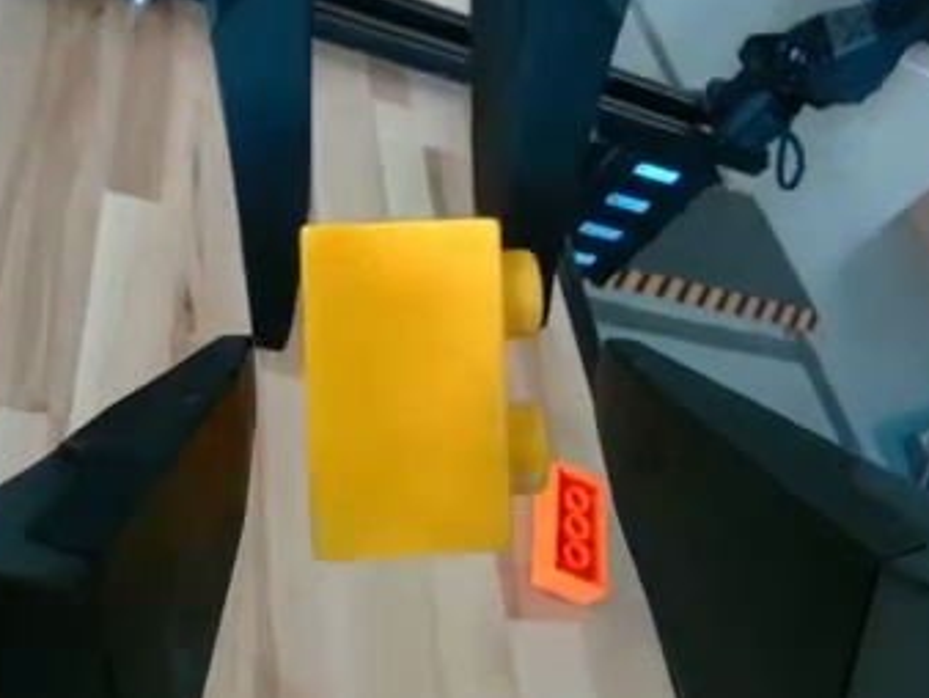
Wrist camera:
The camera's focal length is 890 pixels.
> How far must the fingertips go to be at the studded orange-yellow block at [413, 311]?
19 millimeters
